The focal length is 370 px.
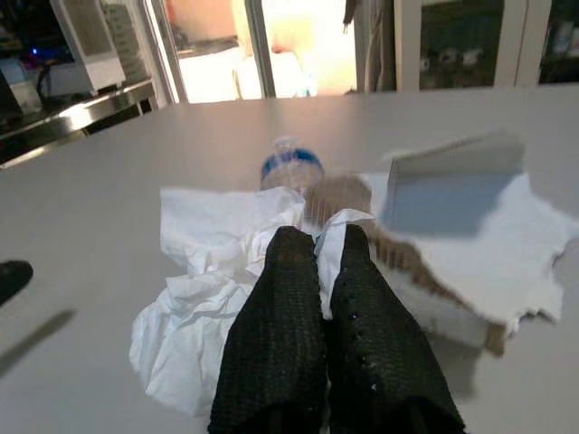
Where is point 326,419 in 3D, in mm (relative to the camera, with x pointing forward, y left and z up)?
(65, -7, -37)

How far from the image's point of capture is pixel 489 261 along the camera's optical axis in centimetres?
19.4

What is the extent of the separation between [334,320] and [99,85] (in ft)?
3.829

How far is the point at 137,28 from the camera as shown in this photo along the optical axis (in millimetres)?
1184

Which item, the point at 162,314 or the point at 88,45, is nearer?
the point at 162,314

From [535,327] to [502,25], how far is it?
1.217 metres

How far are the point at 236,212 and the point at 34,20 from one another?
1206mm

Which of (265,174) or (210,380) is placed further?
(265,174)

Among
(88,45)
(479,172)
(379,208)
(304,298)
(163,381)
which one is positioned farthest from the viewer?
(88,45)

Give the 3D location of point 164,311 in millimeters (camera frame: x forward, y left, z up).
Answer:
(92, 32, -26)

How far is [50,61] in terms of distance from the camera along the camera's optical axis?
1.023m

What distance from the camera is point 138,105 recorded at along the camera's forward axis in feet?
4.103

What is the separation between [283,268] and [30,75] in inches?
49.64

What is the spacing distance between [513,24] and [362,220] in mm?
1288

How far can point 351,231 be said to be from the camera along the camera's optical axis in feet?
0.282

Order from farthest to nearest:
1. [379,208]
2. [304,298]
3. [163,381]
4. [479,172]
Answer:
[379,208]
[479,172]
[163,381]
[304,298]

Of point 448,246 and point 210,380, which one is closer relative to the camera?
point 210,380

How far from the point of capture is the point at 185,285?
0.318 ft

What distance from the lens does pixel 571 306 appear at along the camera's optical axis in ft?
0.550

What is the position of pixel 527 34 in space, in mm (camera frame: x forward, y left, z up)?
(1068, -708, 521)

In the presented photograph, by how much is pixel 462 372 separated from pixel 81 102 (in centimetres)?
115.4

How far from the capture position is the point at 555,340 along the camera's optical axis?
155 mm

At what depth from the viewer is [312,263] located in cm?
7.6
